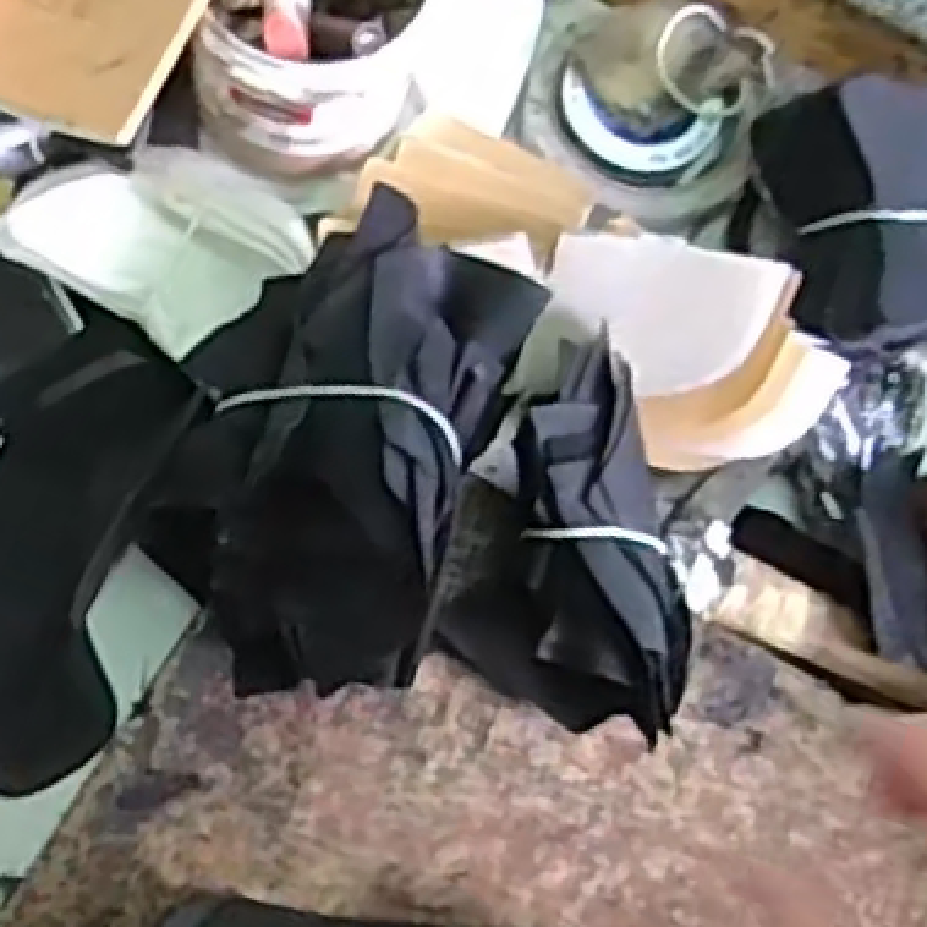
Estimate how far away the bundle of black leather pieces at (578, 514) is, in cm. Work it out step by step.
Edges: (586, 342), (583, 733)
True size ≈ 13.8 cm
Size in pixels = √((586 − 583)² + (733 − 342)²) = 391 px
Focal length ≈ 1390 px
Distance = focal length × true size ÷ size in pixels = 1390 × 13.8 ÷ 391 = 49.1 cm
